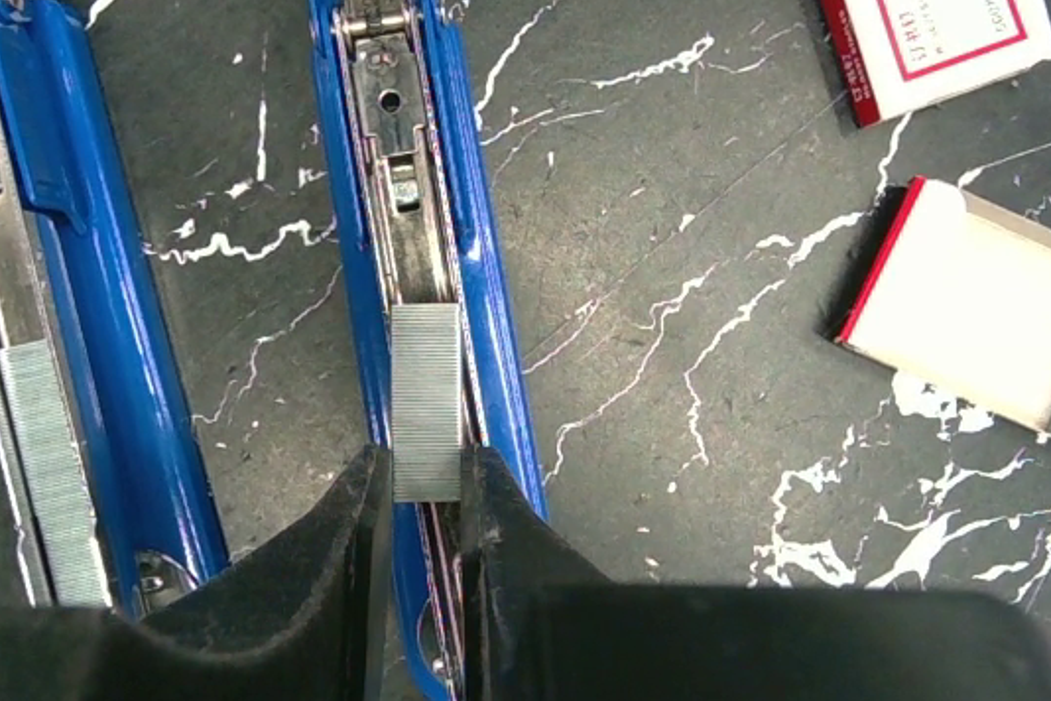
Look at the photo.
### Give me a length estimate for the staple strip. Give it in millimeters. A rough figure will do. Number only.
34

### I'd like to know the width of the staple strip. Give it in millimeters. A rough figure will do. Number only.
13

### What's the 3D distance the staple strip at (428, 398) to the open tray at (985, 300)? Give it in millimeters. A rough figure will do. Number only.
127

